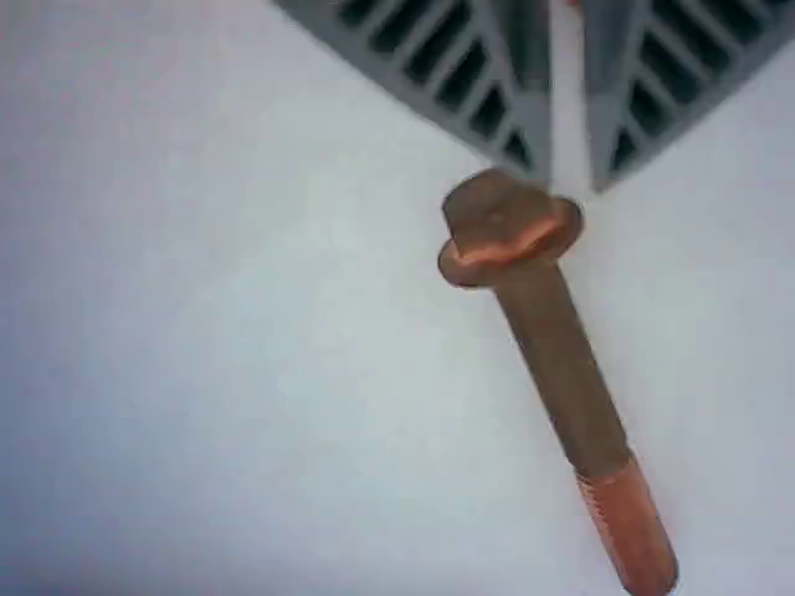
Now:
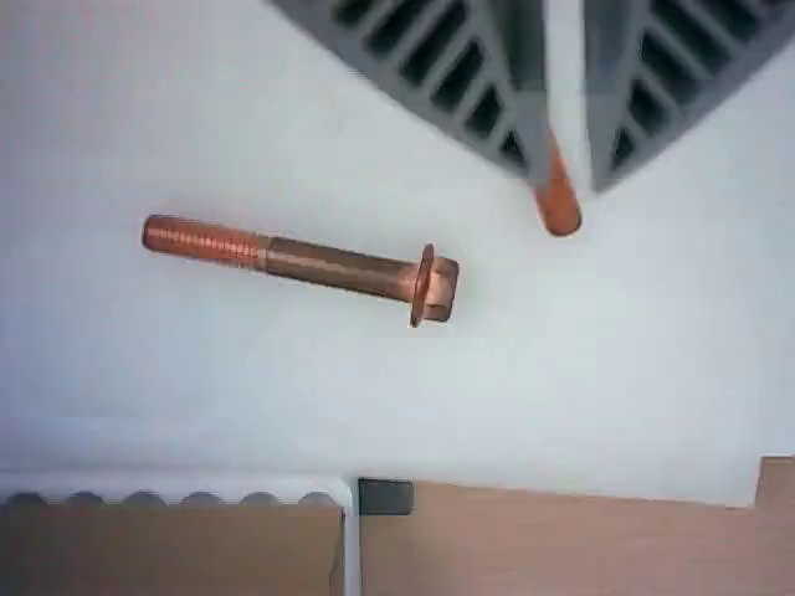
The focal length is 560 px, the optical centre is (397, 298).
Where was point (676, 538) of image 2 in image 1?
out of view
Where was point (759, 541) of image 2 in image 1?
out of view
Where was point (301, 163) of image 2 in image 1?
out of view
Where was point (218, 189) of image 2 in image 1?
out of view
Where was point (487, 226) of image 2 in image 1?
out of view
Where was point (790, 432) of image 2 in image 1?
out of view
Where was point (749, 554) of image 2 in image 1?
out of view
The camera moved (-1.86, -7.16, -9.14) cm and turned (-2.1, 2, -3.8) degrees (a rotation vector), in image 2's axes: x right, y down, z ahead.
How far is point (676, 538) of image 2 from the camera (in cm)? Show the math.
Same point in image 1: out of view, so can't triangulate
Depth by eye ≈ 23.5 cm
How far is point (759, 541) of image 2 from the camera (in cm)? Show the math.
Same point in image 1: out of view, so can't triangulate
Depth by eye ≈ 23.1 cm
